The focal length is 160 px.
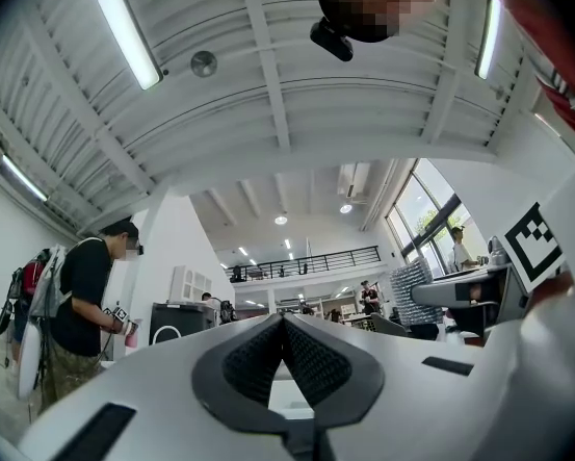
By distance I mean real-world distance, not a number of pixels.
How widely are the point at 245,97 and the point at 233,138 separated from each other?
0.47 m

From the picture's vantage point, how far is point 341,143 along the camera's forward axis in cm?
161.4

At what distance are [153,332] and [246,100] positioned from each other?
7.703 ft

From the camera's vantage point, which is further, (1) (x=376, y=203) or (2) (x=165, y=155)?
(1) (x=376, y=203)

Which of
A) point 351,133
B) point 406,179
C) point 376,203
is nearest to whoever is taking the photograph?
point 351,133

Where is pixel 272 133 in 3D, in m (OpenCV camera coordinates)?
(-0.150, -1.062, 1.564)

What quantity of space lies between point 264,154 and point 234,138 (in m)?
0.39

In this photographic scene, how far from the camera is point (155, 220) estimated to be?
1.33 m

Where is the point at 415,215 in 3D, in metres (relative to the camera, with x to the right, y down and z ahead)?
(4.276, -0.522, 4.458)

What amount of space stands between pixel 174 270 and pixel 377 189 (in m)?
6.50

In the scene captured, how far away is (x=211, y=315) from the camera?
1319 millimetres

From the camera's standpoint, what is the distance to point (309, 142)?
5.382 feet

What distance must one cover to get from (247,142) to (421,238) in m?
5.59

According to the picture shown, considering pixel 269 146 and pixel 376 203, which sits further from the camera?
pixel 376 203

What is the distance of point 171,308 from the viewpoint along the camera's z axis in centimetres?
112.2

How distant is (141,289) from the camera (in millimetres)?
1012

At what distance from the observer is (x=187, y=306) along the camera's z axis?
1.14 metres

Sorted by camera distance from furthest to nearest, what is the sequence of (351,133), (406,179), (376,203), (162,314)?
1. (376,203)
2. (406,179)
3. (351,133)
4. (162,314)

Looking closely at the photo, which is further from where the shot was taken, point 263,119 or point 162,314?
point 263,119

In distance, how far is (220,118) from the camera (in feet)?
4.37

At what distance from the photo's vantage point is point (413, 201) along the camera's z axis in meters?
4.45

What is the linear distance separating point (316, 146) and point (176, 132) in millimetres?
1557

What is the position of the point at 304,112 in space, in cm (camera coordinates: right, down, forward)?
(18.2, -121.6, 141.3)
